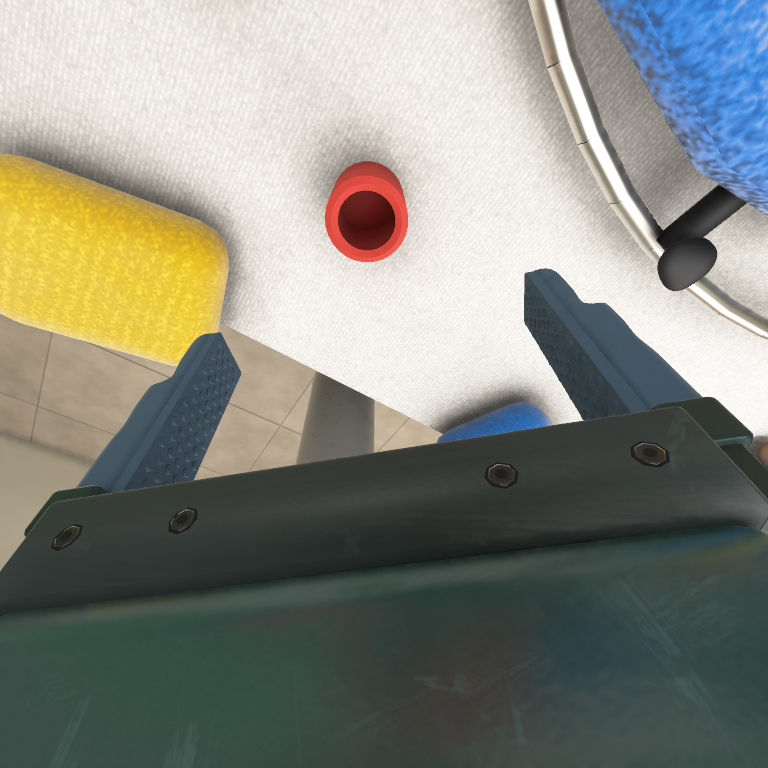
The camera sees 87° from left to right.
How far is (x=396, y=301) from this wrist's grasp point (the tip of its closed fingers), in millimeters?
195

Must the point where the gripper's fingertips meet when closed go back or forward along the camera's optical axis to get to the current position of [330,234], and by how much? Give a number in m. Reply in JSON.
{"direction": "forward", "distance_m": 0.104}

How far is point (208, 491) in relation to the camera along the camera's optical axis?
6.9cm

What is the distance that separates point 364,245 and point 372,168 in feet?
0.152

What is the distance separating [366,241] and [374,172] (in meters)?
0.044

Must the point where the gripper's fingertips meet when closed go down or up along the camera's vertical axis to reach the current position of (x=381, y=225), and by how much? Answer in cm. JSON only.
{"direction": "up", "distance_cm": 9.4}

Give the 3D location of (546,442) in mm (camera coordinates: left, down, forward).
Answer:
(-25, 9, 62)

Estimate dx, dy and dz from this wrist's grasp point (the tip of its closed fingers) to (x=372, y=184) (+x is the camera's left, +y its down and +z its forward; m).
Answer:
(0.002, -0.095, 0.085)

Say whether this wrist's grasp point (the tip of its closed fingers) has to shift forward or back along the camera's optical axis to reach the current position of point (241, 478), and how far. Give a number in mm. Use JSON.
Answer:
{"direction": "back", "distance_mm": 82}

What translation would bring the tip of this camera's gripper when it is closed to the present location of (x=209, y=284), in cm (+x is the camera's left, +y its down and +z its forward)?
(11.7, -4.8, 13.0)

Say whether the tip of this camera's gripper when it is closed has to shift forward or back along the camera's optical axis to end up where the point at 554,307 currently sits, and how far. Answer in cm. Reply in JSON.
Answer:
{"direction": "back", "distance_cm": 3.4}

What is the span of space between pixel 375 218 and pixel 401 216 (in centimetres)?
4.9

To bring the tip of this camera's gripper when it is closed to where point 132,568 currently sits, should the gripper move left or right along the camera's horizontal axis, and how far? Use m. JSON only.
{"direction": "left", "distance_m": 0.033}

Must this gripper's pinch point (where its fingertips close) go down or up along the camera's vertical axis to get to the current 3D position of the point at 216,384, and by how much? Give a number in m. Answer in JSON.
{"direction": "down", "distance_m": 0.022}

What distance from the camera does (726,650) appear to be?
0.038 metres

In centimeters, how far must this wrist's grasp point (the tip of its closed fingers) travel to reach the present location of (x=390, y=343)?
21.4

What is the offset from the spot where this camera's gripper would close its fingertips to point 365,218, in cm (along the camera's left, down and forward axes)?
(0.9, -9.8, 14.0)

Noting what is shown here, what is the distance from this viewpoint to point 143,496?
0.071 m

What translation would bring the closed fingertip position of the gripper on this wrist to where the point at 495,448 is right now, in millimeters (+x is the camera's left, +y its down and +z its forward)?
(-22, 32, -88)

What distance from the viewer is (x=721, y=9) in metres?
0.162
